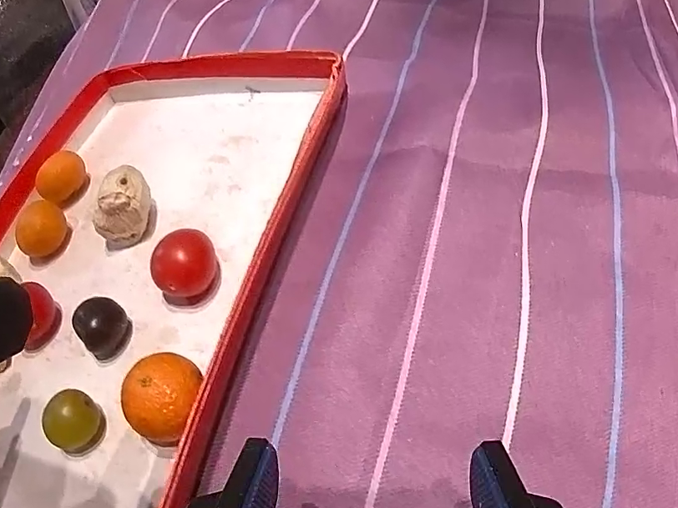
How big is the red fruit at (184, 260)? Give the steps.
True span ≈ 3.2 cm
Edges: (184, 228), (184, 299)
Apparent span = 299 - 228 = 71 px
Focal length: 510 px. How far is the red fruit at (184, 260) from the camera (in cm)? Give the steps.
Distance from the camera = focal length * true span / apparent span = 510 * 3.2 / 71 = 23.0 cm
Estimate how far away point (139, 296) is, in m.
0.24
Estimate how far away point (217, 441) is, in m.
0.20
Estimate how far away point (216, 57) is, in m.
0.30
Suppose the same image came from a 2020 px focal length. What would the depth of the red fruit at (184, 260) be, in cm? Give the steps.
Distance from the camera = focal length * true span / apparent span = 2020 * 3.2 / 71 = 91.0 cm
